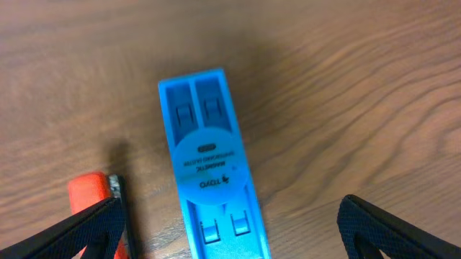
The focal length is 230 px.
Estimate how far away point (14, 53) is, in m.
0.203
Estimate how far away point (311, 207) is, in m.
0.186
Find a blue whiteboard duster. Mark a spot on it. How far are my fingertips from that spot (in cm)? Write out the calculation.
Where the fingertips would meet: pixel (227, 214), depth ~ 9.5 cm
Blue whiteboard duster: pixel (218, 200), depth ~ 15.8 cm
Forward = object depth - fingertip depth = 15.8 - 9.5 = 6.3 cm
Right of the fingertips ~ -0.6 cm
Down from the fingertips ~ 1.4 cm
Distance = sqrt(forward**2 + right**2 + down**2) = sqrt(6.3**2 + (-0.6)**2 + 1.4**2) = 6.5 cm
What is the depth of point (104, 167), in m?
0.186
